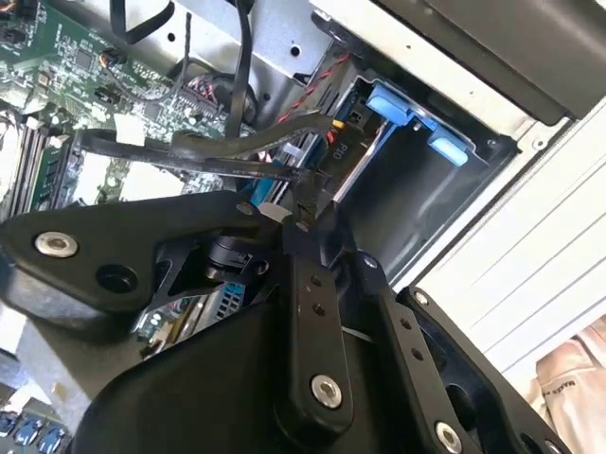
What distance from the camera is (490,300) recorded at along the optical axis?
1.258ft

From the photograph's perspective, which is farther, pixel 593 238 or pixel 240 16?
pixel 593 238

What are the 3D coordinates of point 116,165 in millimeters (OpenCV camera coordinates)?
(-157, -52, 316)

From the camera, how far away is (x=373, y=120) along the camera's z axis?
0.157m

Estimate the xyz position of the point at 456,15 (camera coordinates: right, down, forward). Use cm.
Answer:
(5.0, -6.8, 11.9)

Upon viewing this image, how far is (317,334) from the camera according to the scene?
76 millimetres

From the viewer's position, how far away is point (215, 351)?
71 mm

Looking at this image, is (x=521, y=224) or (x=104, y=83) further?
(x=521, y=224)

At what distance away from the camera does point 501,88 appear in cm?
13.0

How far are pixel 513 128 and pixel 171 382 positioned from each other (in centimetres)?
13.9

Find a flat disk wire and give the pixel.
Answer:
(190, 150)

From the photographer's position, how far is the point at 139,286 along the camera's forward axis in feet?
0.226

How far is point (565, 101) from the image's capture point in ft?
0.420

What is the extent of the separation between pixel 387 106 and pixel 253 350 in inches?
4.33

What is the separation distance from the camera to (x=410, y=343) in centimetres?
8.5

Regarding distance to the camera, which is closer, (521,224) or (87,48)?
(87,48)

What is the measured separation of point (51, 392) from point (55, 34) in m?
0.300

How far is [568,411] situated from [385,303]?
0.573m
